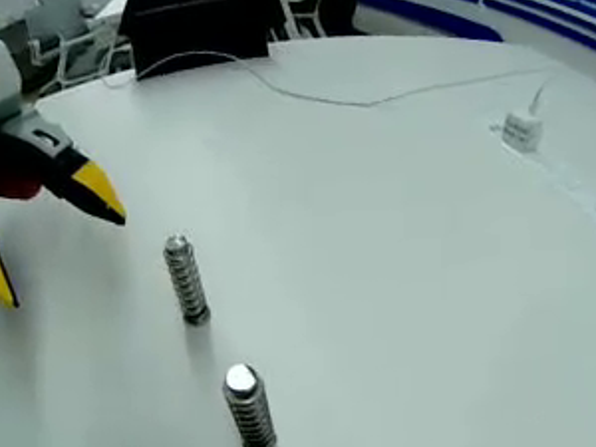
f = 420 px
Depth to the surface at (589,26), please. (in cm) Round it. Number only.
167
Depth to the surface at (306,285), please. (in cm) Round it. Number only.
26
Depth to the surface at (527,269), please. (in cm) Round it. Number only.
27
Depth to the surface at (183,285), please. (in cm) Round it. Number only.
22
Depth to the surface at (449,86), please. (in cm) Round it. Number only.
58
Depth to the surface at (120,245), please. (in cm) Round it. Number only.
30
